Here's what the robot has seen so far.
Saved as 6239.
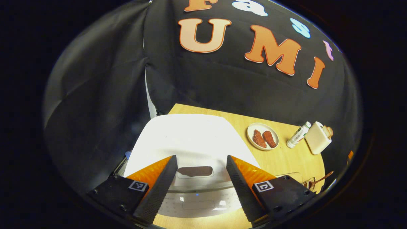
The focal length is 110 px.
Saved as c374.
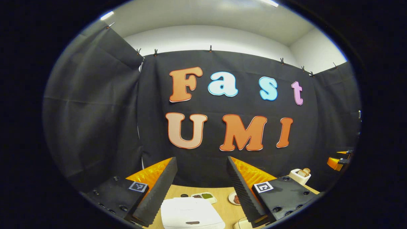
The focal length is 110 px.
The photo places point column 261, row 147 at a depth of 68.4 cm.
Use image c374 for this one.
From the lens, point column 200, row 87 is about 76.2 cm away.
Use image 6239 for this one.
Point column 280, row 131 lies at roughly 57.2 cm from the camera.
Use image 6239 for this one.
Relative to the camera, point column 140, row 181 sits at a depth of 7.1 cm.
